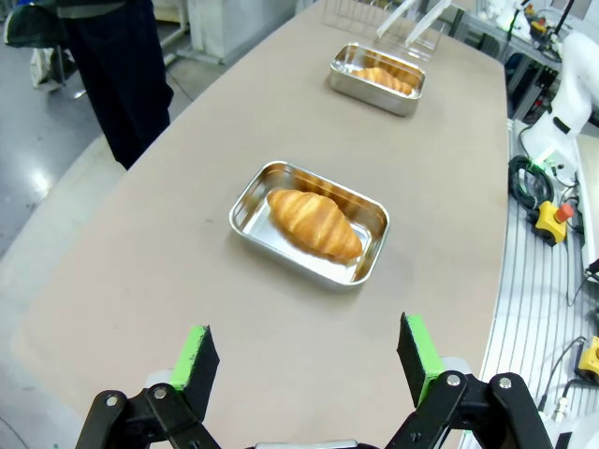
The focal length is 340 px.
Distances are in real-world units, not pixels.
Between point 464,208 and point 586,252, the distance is 465 millimetres.
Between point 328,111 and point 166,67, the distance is 2045 millimetres.
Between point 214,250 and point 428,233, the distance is 320 millimetres.
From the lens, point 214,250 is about 444 millimetres away.
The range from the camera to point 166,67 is 2051 millimetres.
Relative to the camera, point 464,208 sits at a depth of 540 millimetres.
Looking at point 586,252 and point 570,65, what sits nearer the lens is point 570,65.
